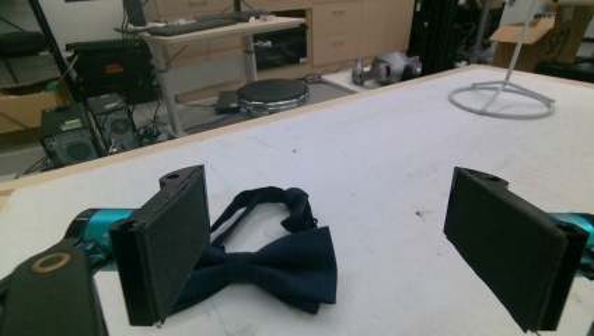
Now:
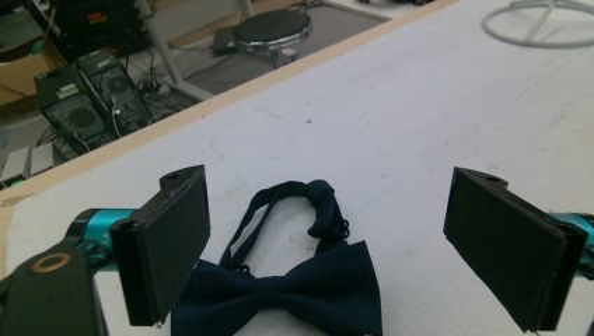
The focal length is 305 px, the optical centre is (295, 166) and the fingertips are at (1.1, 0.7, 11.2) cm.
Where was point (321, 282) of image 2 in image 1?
[287, 257]
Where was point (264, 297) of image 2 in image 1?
[234, 267]
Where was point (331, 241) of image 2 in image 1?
[300, 230]
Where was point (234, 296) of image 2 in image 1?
[209, 264]
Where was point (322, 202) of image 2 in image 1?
[296, 203]
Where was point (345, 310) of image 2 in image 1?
[305, 281]
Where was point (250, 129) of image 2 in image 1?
[241, 151]
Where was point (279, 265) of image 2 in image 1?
[252, 251]
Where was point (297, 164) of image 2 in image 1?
[280, 180]
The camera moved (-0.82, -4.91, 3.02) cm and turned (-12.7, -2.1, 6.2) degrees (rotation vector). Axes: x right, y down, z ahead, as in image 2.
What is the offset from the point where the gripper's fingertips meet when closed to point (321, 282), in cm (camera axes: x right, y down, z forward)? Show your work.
Same point in image 1: (287, 257)
Lens distortion: small
Without the rotation = (287, 257) rotated by (12.7, 2.1, -6.2) degrees = (304, 187)
Shift in y = 187 - 282 = -95 px
Pixels from centre = 187 - 166 = 21 px
Depth = (focal length * move down - pixels from centre * move ahead) / shift = (305 * (-4.91) - 21 * 3.02) / (-95) = (-1497.55 - 63.42) / (-95) = -1560.97 / (-95) = 16.4 cm
Right of the camera = (x - centre x) * depth / focal length = (321 - 295) * 16.4 / 305 = 1.4 cm
Down from the camera = (y - centre y) * depth / focal length = (282 - 166) * 16.4 / 305 = 6.2 cm
From the fingertips = (right, down, depth) - fingertips = (1.4, 6.2, 16.4) - (1.1, 0.7, 11.2) = (0.3, 5.5, 5.2) cm
Between the fingers? no
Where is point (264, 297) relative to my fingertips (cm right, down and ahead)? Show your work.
Same point in image 1: (234, 267)
Lens distortion: small
Without the rotation = (234, 267) rotated by (12.7, 2.1, -6.2) degrees = (255, 201)
Shift in y = 201 - 297 = -96 px
Pixels from centre = 201 - 166 = 35 px
Depth = (focal length * move down - pixels from centre * move ahead) / shift = (305 * (-4.91) - 35 * 3.02) / (-96) = (-1497.55 - 105.7) / (-96) = -1603.25 / (-96) = 16.7 cm
Right of the camera = (x - centre x) * depth / focal length = (264 - 295) * 16.7 / 305 = -1.7 cm
Down from the camera = (y - centre y) * depth / focal length = (297 - 166) * 16.7 / 305 = 7.2 cm
From the fingertips = (right, down, depth) - fingertips = (-1.7, 7.2, 16.7) - (1.1, 0.7, 11.2) = (-2.8, 6.5, 5.5) cm
Between the fingers? no
